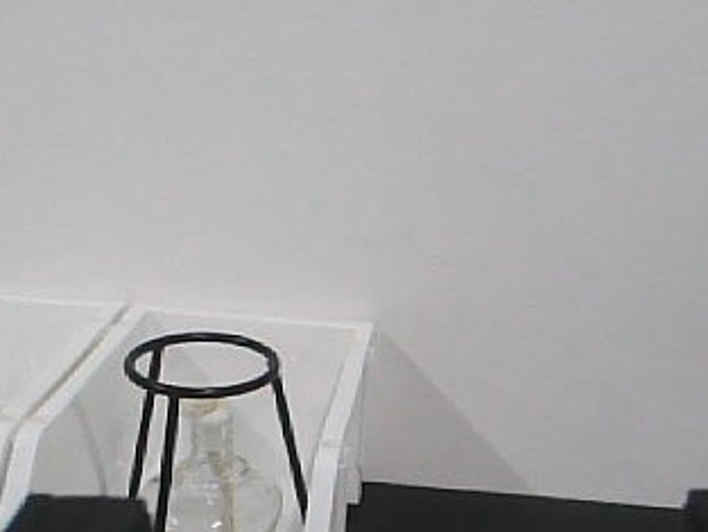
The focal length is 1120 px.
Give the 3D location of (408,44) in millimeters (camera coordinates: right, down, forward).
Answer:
(32, -132, 663)

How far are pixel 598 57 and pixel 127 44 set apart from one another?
0.280m

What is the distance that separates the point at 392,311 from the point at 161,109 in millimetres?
190

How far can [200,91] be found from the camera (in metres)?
0.683

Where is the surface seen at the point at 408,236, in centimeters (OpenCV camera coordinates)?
(3.4, -1.8, 69.8)

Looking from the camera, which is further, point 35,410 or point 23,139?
point 23,139

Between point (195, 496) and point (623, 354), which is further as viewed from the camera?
point (623, 354)

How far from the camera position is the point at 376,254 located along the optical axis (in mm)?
703

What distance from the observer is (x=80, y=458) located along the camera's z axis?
0.610 meters

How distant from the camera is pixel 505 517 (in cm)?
71.1

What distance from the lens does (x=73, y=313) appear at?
72.4 cm

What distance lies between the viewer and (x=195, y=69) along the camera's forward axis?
679mm

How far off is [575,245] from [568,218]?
0.059 ft

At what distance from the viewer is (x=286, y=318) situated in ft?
2.367

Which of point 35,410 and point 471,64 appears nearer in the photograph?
point 35,410

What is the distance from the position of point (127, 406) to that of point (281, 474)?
0.104 metres

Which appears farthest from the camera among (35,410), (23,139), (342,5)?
(23,139)

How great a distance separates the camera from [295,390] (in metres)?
0.710

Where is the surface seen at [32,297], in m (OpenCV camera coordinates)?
(-0.206, 0.020, 0.732)

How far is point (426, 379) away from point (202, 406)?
180 mm

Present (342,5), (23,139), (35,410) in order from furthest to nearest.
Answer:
(23,139) → (342,5) → (35,410)

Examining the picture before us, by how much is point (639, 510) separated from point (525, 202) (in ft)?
0.724

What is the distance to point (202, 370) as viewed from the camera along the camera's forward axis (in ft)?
2.073
